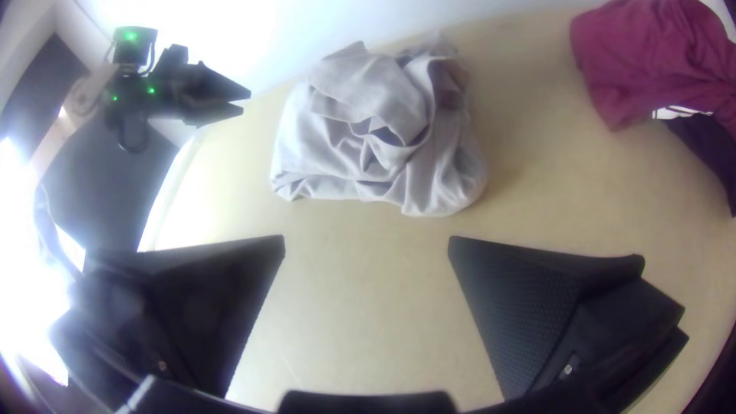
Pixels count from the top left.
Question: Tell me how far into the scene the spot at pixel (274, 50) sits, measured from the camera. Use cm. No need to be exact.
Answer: 62 centimeters

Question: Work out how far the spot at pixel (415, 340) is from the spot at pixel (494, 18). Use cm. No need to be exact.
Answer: 46 centimeters

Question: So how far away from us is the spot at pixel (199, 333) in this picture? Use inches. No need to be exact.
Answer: 2 inches

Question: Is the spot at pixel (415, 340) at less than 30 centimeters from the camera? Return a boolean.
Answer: True

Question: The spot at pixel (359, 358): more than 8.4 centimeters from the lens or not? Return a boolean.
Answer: True

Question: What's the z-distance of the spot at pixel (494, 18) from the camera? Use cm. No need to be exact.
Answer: 34 centimeters

